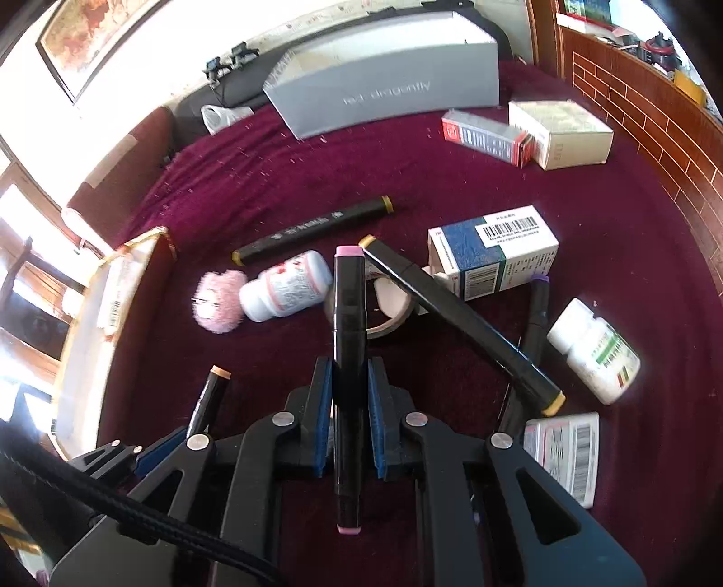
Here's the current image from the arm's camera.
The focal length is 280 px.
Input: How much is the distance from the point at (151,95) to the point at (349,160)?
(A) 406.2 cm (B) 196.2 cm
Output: B
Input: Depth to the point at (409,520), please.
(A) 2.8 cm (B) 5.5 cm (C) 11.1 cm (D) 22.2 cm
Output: C
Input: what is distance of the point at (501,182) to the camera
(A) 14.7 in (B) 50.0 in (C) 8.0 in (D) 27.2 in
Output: C
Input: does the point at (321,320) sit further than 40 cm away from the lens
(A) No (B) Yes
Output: A
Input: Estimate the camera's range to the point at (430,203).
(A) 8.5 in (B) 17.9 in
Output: A
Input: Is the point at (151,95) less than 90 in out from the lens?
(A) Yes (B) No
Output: A
